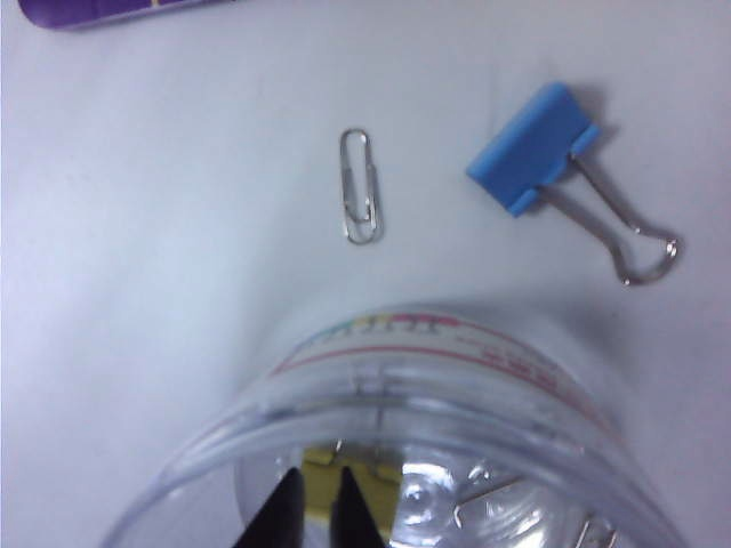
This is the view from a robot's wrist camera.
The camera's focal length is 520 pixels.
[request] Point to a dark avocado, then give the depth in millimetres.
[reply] dark avocado not visible
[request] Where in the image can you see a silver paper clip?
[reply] (x=360, y=184)
